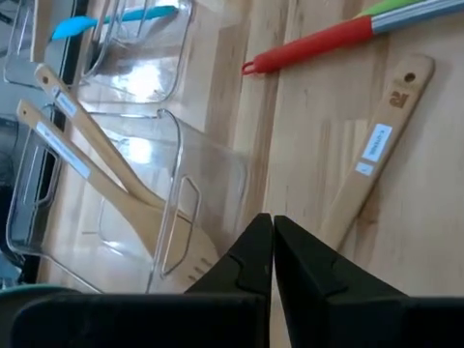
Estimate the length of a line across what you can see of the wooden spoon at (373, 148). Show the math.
Real size ≈ 2.1 cm
Edge pixels: (363, 143), (388, 156)
Apparent size = √((388 - 363)² + (156 - 143)²) = 28 px
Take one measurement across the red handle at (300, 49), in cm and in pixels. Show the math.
Real size ≈ 13.1 cm
Edge pixels: (243, 68), (371, 26)
Apparent size = √((371 - 243)² + (68 - 26)²) = 135 px
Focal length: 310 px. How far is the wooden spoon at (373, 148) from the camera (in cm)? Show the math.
Depth = focal length × real size / apparent size = 310 × 2.1 / 28 = 23.2 cm
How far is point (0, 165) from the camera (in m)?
2.807
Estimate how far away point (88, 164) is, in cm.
33.1
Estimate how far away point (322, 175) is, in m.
0.275
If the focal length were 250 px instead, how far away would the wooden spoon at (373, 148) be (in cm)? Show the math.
Depth = focal length × real size / apparent size = 250 × 2.1 / 28 = 18.8 cm
